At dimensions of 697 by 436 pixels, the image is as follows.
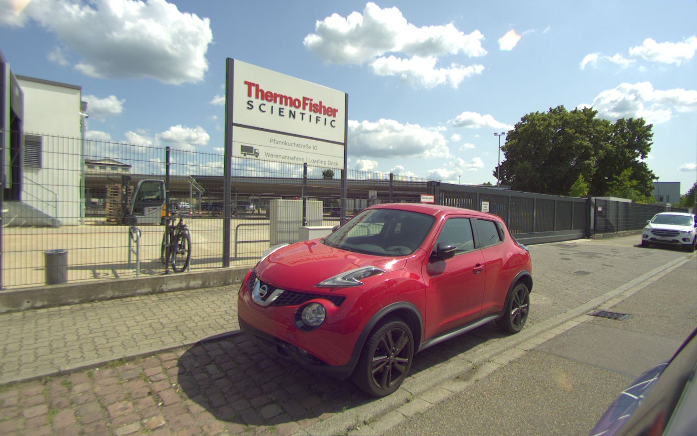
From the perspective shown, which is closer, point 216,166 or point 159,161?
point 159,161

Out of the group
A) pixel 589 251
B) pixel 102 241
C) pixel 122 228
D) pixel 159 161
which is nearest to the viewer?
pixel 159 161

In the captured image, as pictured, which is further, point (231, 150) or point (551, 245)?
point (551, 245)

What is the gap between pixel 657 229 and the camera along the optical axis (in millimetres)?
16174

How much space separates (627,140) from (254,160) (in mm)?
46196

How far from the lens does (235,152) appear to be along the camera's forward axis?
7408mm

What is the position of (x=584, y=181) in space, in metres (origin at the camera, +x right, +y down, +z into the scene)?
(23.41, -2.99, 35.03)

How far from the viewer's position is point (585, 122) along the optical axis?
39.8 meters

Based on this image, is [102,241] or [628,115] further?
[628,115]

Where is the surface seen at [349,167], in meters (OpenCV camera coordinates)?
(0.11, -0.96, 7.73)

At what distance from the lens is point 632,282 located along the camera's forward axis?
8276 mm

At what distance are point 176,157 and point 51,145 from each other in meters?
12.8

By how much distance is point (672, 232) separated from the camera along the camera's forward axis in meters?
15.8

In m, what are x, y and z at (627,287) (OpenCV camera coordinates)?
(6.03, 1.52, 7.67)

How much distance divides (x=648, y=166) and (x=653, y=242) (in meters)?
29.9

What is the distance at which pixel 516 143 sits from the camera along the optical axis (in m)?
41.1

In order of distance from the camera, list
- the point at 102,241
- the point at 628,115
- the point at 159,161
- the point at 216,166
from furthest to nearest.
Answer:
the point at 628,115
the point at 102,241
the point at 216,166
the point at 159,161

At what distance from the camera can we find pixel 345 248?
3.60 m

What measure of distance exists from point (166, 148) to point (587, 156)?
45861 millimetres

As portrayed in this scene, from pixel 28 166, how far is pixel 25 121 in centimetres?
165

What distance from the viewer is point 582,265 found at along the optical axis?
31.6 feet

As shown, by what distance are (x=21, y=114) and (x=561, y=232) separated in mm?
22901

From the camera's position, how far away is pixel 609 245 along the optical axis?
15.7 m
